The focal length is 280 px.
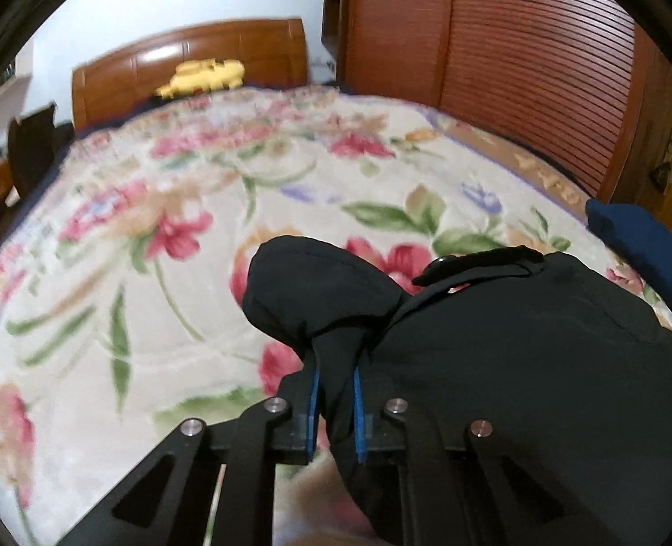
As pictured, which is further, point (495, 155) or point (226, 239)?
point (495, 155)

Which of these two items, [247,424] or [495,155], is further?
[495,155]

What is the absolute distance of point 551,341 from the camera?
13.4cm

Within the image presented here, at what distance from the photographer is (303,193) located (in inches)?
14.65

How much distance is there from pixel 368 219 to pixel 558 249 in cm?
29.4

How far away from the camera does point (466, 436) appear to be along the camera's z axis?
0.064 metres

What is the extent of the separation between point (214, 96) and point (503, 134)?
125.5 centimetres

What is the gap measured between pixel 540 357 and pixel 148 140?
1074 millimetres

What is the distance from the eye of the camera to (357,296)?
0.434 feet

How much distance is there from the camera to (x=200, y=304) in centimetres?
22.6

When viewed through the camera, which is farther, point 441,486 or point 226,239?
point 226,239

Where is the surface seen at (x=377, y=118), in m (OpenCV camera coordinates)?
(0.112, -0.419, 0.656)

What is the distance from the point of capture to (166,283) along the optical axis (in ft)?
0.792

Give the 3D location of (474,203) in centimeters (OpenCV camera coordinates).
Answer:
(21.0, -10.7, 37.3)

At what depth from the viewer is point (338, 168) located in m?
0.438

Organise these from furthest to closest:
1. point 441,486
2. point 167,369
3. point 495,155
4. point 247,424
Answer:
1. point 495,155
2. point 167,369
3. point 247,424
4. point 441,486

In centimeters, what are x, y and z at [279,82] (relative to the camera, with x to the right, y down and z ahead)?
(-34.5, -115.9, 134.9)

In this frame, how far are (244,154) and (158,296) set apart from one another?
1.210ft

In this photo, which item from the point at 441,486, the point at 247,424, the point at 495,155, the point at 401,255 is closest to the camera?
the point at 441,486

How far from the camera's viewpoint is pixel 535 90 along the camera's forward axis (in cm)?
49.3

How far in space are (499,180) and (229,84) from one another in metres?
1.313

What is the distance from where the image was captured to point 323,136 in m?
0.572

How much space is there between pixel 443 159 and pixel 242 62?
1.417 m
